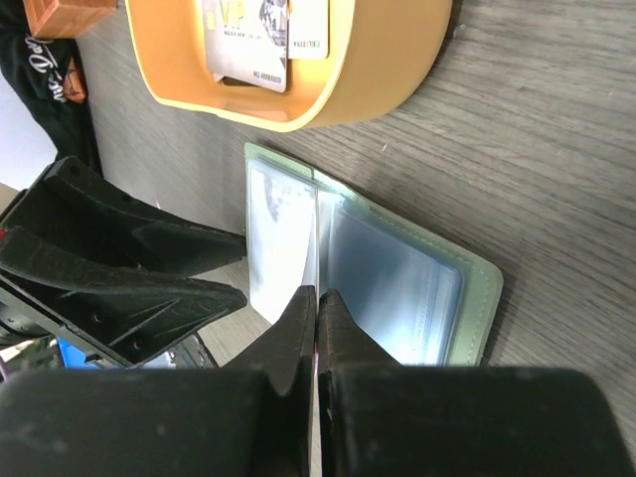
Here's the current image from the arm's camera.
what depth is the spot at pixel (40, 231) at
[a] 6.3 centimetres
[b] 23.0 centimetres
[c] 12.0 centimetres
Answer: b
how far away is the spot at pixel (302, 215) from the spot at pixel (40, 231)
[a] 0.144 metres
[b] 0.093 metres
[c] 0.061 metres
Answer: a
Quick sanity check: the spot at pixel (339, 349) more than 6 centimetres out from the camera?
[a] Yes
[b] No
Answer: a
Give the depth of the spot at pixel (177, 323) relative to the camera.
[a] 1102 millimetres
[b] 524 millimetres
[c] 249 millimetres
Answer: c
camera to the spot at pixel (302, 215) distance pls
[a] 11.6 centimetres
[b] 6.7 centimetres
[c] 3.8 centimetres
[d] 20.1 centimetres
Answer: d
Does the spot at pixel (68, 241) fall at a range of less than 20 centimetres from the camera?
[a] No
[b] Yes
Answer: a
